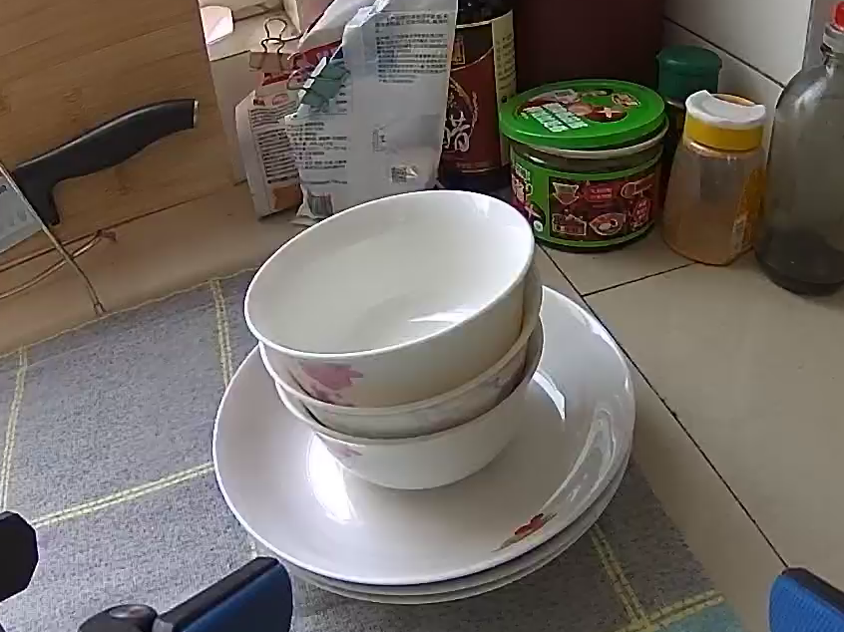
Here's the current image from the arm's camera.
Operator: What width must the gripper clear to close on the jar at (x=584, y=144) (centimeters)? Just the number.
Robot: 8.9
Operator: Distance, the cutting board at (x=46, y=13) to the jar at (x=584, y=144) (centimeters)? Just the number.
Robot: 35.7
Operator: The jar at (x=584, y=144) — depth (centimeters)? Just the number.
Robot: 40.1
